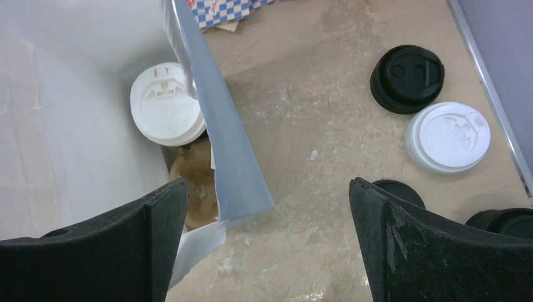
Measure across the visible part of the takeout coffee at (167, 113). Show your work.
Real size ≈ 8.7 cm
Edges: (146, 69), (182, 144)
Size in pixels = √((182 - 146)² + (144 - 69)²) = 83 px
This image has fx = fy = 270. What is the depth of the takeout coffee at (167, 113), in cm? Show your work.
Distance from the camera = focal length × real size / size in pixels = 270 × 8.7 / 83 = 28.3 cm
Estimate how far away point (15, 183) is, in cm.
16.9
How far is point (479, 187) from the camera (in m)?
0.349
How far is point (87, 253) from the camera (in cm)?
6.7
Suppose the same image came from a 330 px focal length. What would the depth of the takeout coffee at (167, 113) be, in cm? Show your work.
Distance from the camera = focal length × real size / size in pixels = 330 × 8.7 / 83 = 34.6 cm
